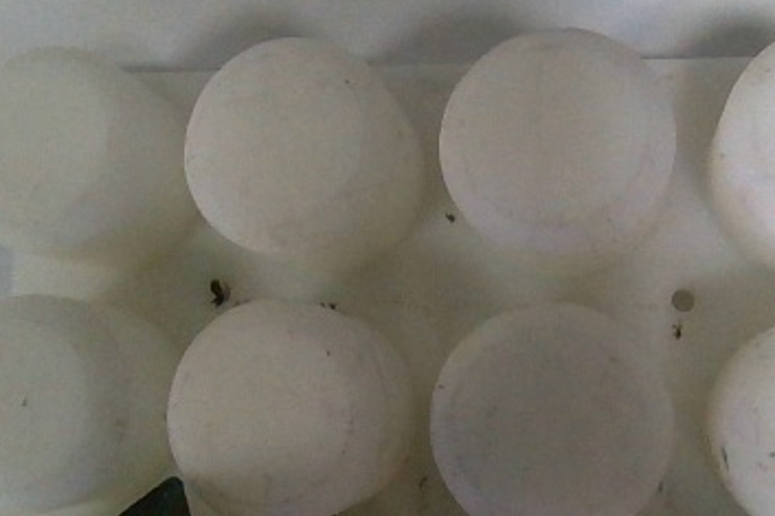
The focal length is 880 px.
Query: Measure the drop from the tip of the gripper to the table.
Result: The drop is 1.6cm.
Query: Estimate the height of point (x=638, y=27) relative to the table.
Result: It's 0.0cm up.
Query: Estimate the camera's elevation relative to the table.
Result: The camera is at 11.8cm.
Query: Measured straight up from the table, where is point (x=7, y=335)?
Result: It's 3.2cm up.
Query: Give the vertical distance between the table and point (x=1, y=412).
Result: Its height is 3.2cm.
